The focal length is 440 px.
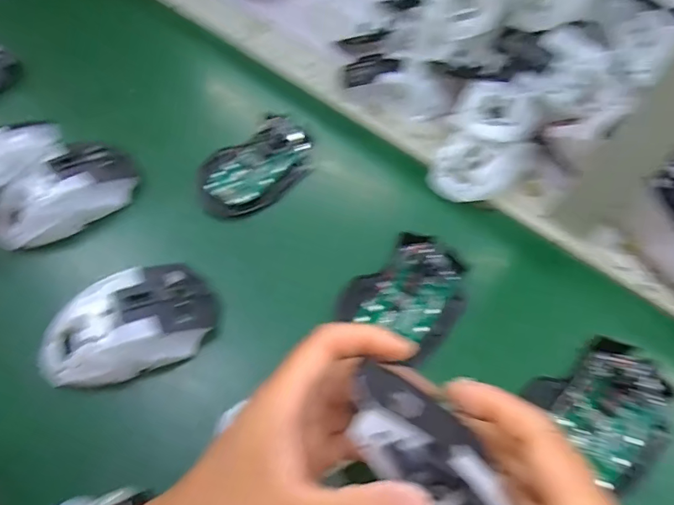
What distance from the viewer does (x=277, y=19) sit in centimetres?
49.6

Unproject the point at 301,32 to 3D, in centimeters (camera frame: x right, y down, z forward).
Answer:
(-4.0, -24.1, 48.2)

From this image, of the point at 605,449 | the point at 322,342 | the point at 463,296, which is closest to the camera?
the point at 322,342

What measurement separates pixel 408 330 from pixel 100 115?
1.278 ft

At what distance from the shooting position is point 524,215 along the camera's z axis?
377mm

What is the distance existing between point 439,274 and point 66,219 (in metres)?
0.286

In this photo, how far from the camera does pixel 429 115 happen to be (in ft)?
1.404

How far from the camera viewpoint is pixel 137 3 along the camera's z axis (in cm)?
51.6

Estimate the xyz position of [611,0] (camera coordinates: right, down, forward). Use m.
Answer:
(0.236, -0.218, 0.396)

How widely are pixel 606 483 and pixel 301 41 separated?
1.522 ft

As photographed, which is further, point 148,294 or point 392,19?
point 392,19

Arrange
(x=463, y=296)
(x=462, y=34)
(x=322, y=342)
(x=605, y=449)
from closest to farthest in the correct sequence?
(x=322, y=342), (x=605, y=449), (x=463, y=296), (x=462, y=34)

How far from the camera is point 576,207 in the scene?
354 mm

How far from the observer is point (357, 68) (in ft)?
1.466

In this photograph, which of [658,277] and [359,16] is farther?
[359,16]

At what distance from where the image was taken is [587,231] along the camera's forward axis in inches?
14.12

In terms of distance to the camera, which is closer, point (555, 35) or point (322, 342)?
point (322, 342)

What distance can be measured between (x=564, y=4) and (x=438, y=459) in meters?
0.395

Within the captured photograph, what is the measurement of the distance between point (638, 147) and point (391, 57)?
23.6cm

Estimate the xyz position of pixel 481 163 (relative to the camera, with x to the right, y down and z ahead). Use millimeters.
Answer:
(119, -74, 374)

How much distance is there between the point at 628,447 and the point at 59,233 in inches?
16.41

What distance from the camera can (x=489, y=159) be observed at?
1.221ft

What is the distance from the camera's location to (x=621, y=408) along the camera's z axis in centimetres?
29.1
